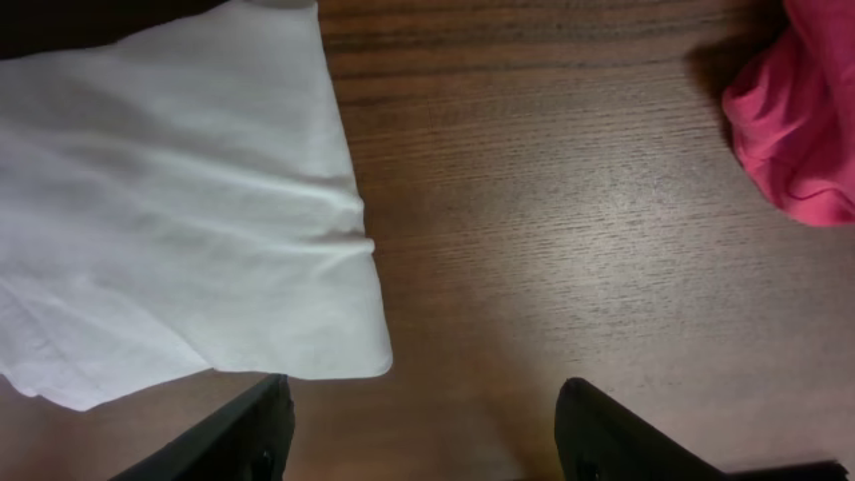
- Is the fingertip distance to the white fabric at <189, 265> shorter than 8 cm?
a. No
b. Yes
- a
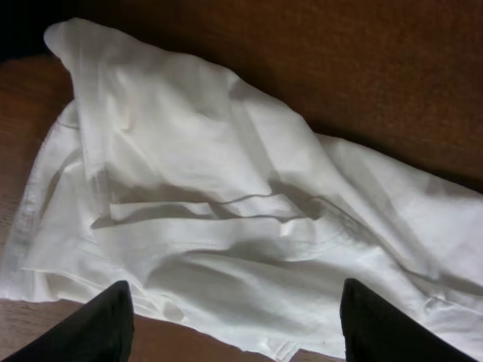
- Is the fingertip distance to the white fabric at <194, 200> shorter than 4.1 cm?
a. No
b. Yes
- a
